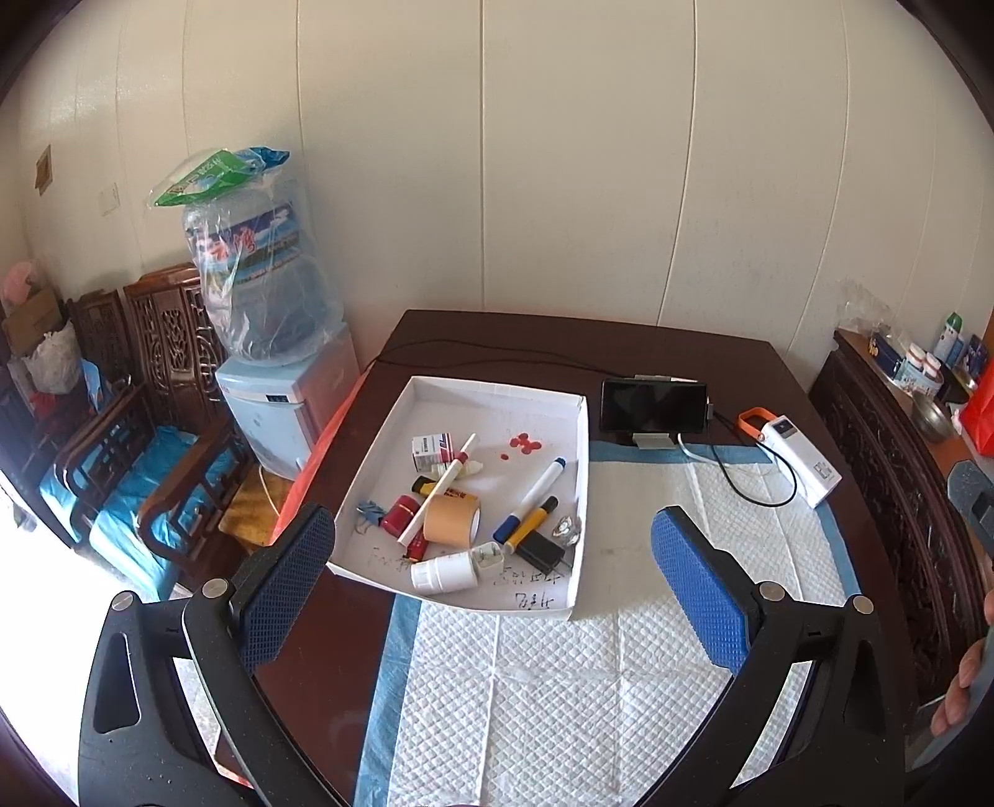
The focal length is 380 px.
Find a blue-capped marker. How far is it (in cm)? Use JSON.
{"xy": [547, 480], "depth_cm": 44.1}
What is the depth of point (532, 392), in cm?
52.4
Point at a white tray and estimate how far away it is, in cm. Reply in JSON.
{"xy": [457, 407], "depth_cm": 55.3}
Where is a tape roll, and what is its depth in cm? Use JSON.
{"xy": [450, 519], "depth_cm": 35.9}
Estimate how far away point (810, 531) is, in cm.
36.1
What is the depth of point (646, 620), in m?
0.31
